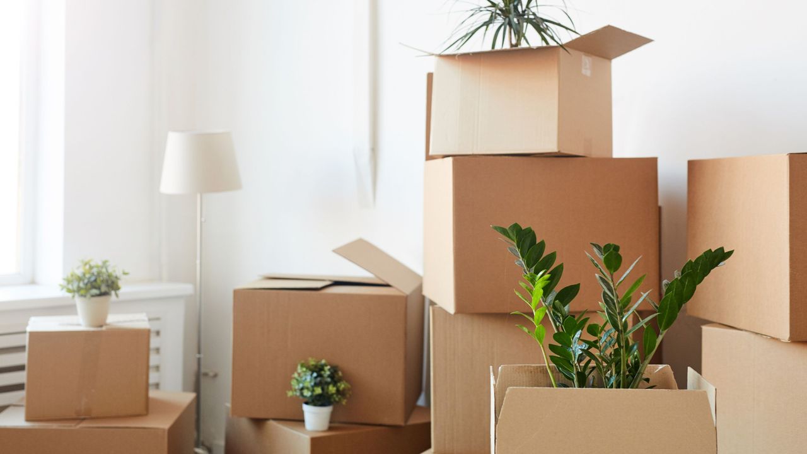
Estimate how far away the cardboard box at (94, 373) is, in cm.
203.1
